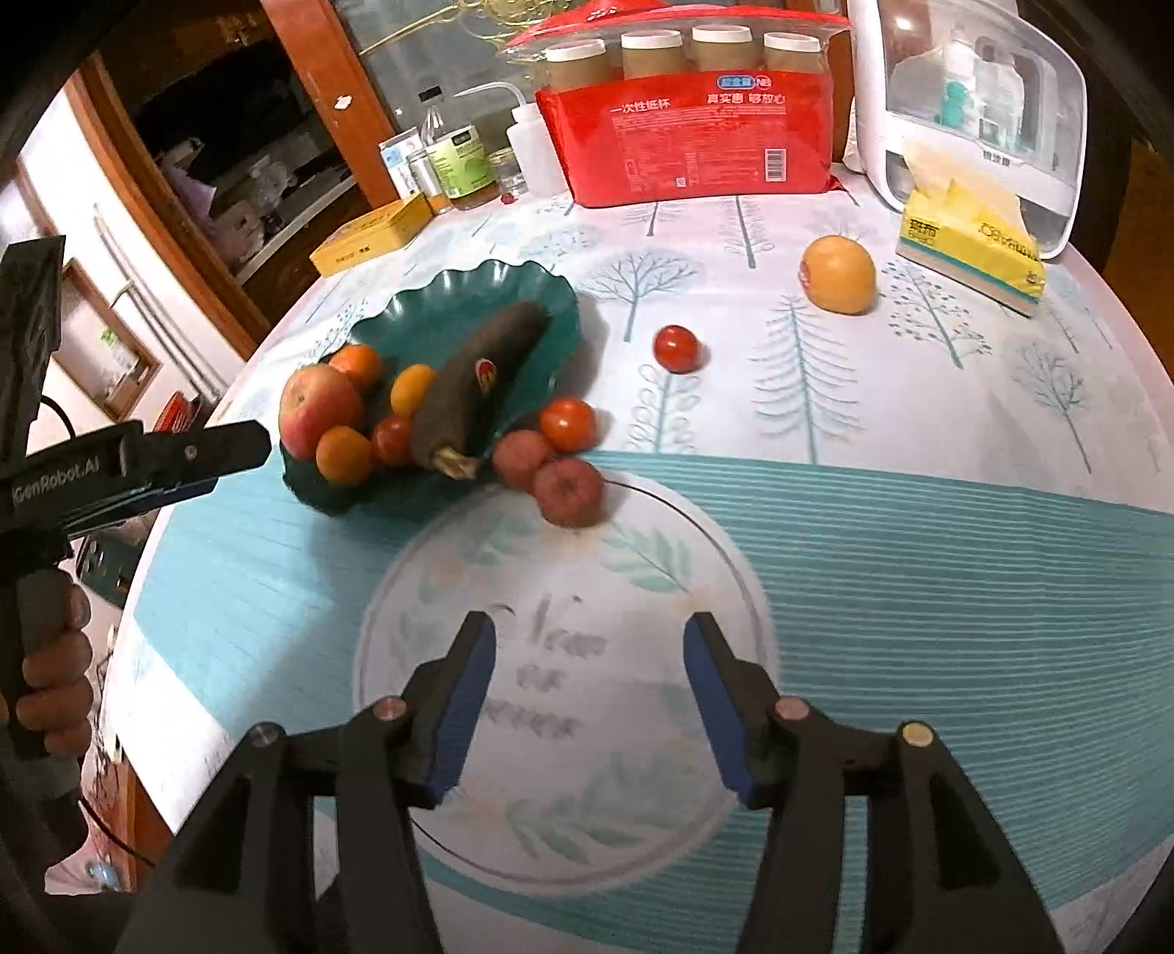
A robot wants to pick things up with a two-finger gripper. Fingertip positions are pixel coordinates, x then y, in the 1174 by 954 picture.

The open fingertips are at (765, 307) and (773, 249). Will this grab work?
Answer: No

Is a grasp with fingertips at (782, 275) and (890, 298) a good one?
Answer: Yes

